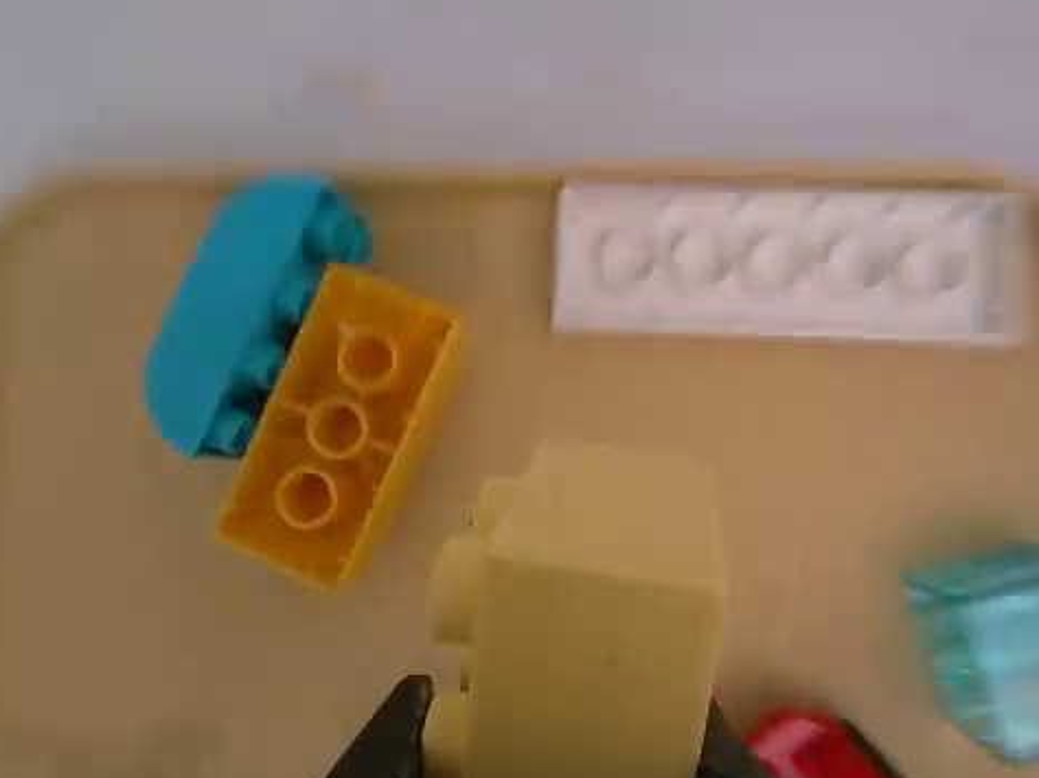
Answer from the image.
The maximum extent of the white block at x=785, y=266 is roughly 9.3 cm.
Out of the white block at x=785, y=266 and the pale yellow block at x=590, y=722, the one further from the camera is the white block.
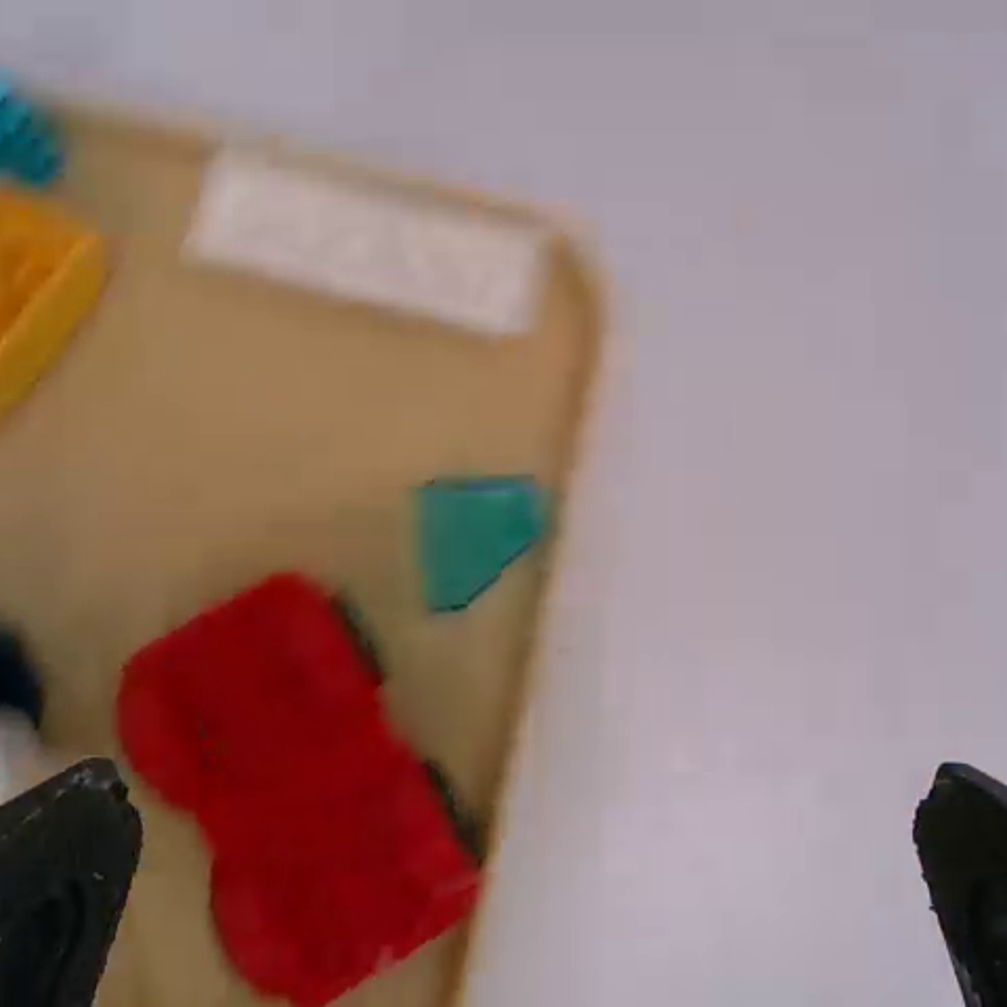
Out of the red block vehicle and the white block, the one further from the camera is the white block.
